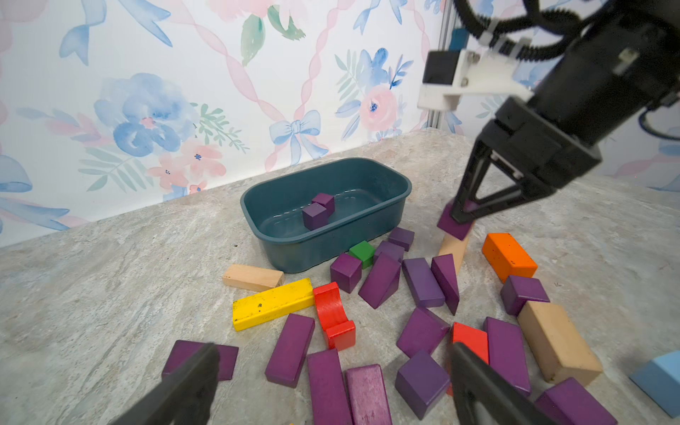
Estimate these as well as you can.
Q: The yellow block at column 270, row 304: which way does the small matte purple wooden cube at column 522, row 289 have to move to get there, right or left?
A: left
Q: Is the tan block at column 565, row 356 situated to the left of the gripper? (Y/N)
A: N.
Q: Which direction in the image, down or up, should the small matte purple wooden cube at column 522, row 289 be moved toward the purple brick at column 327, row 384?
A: down
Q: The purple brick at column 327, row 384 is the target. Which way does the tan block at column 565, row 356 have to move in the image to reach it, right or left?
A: left
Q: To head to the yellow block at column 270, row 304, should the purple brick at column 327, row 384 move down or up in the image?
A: up
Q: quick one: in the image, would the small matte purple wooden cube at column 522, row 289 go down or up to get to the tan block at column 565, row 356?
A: down
